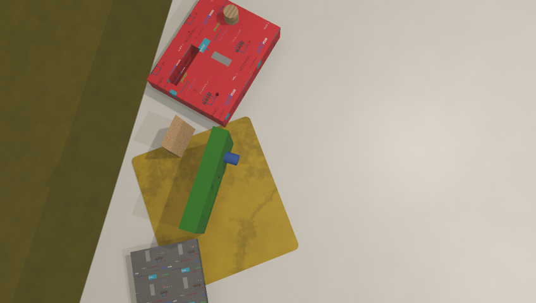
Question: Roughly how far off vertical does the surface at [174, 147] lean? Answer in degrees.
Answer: 24

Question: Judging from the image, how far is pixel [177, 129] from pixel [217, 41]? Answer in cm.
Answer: 18.8

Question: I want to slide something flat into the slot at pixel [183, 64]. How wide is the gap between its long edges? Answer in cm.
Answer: 2.1

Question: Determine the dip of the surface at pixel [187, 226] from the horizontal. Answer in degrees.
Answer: 0

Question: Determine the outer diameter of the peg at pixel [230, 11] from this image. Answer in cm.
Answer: 2.8

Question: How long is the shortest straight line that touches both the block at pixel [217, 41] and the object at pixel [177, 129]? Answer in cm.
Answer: 3.1

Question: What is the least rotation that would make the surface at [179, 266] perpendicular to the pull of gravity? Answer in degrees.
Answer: 0

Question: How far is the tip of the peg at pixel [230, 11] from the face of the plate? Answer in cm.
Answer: 2.6

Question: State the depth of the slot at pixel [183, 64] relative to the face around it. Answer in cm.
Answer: 3.4

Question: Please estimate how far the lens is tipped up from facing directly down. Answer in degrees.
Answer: 11

